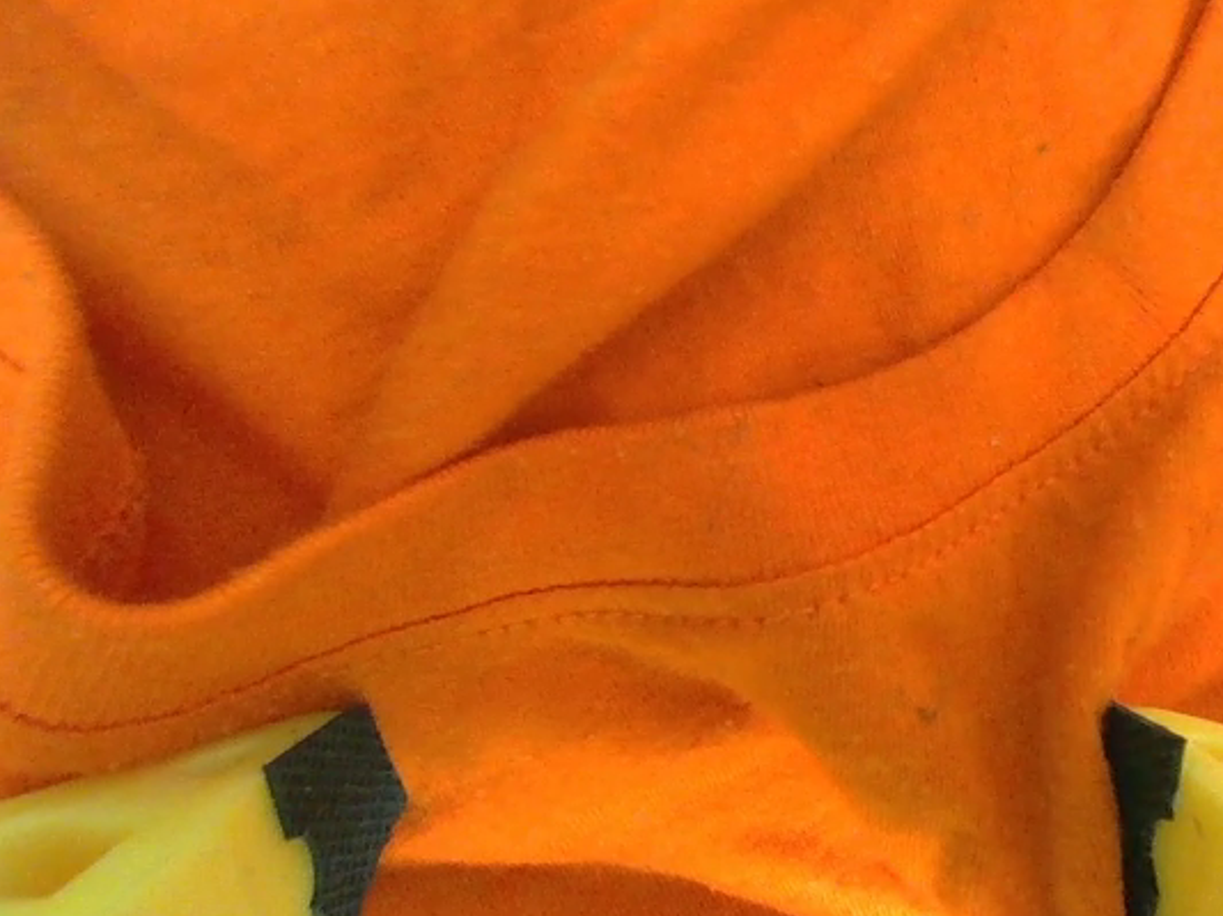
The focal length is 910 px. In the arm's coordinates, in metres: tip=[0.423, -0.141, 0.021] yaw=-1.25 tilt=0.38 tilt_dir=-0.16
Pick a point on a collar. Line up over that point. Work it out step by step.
Collar: at (730, 492)
Spot straight below the gripper: (709, 722)
Offset right in the picture ~ 0.003 m
Offset up in the picture ~ 0.027 m
Picture right, in the arm's axes = (cos(yaw), sin(yaw)) = (cos(-1.25), sin(-1.25)) = (0.315, -0.949)
Picture up, in the arm's axes = (-sin(yaw), cos(yaw)) = (0.949, 0.315)
Move = offset right * picture right + offset up * picture up = 0.003 * (0.315, -0.949) + 0.027 * (0.949, 0.315) = (0.027, 0.006) m
Goal = tip + move = (0.423, -0.141) + (0.027, 0.006) = (0.450, -0.135) m
Distance to move = sqrt(0.027**2 + 0.006**2) = 0.028 m
Already lined up (within 0.02 m)? 0.028 >= 0.02, so no
